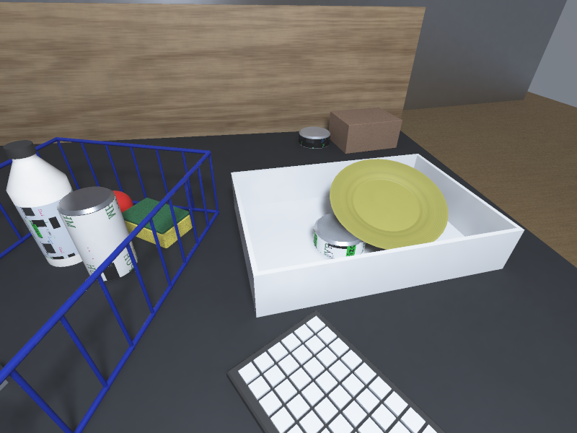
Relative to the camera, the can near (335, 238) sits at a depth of 47.4 cm.
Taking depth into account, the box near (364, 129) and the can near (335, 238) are 42.3 cm apart.
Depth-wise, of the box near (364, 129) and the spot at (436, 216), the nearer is the spot at (436, 216).
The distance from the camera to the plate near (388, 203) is 52.6 cm.
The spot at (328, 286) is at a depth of 40.1 cm.
